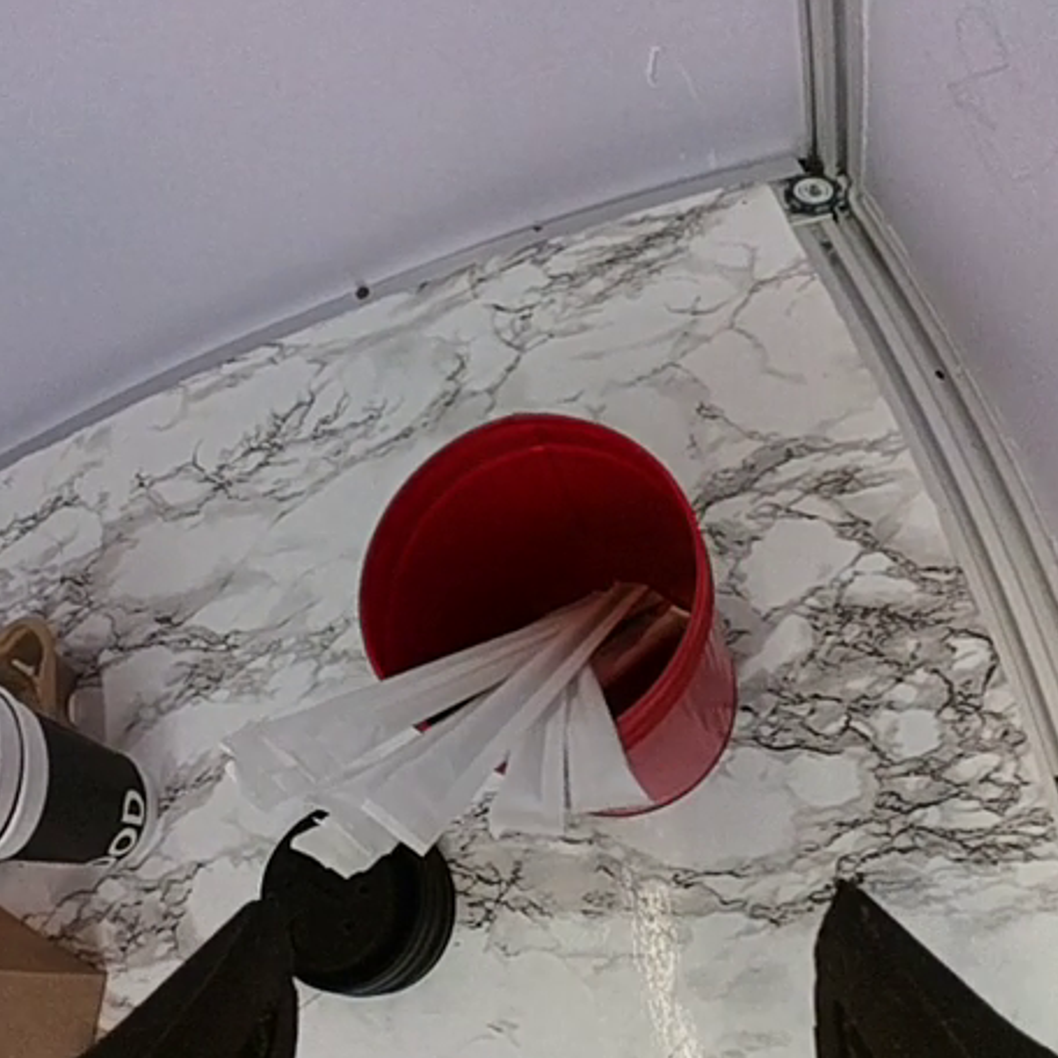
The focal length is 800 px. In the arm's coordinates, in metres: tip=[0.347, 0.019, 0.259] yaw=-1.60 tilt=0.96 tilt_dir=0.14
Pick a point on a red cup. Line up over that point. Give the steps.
Red cup: at (537, 511)
Going straight down, the gripper lands at: (691, 926)
Offset right in the picture ≈ -0.037 m
Offset up in the picture ≈ 0.145 m
Picture right, in the arm's axes = (cos(yaw), sin(yaw)) = (cos(-1.60), sin(-1.60)) = (-0.029, -1.000)
Picture up, in the arm's axes = (-sin(yaw), cos(yaw)) = (1.000, -0.029)
Move = offset right × picture right + offset up × picture up = -0.037 × (-0.029, -1.000) + 0.145 × (1.000, -0.029) = (0.146, 0.033) m
Goal = tip + move = (0.347, 0.019) + (0.146, 0.033) = (0.493, 0.052) m
Length of the move = √(0.146² + 0.033²) = 0.150 m
Lined up already (within 0.02 m)? 0.150 ≥ 0.02, so no
